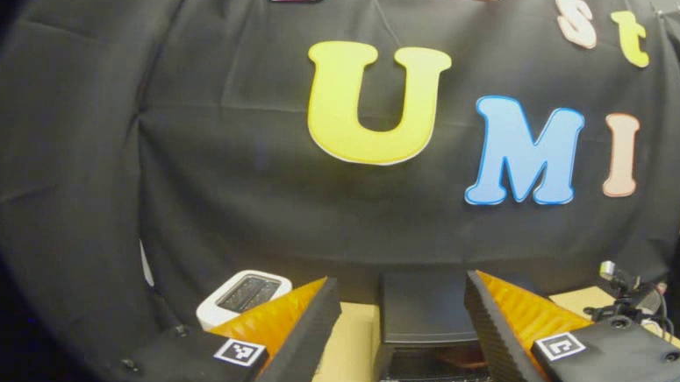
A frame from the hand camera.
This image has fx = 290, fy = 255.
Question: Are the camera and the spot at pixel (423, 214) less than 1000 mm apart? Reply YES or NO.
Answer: YES.

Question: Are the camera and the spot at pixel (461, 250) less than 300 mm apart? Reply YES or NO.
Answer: NO.

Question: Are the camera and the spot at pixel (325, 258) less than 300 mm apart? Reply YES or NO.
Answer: NO.

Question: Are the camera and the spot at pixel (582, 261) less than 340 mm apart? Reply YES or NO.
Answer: NO.

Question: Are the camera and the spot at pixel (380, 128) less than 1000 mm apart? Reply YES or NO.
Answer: YES.

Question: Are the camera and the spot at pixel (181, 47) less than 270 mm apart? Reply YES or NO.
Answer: NO.

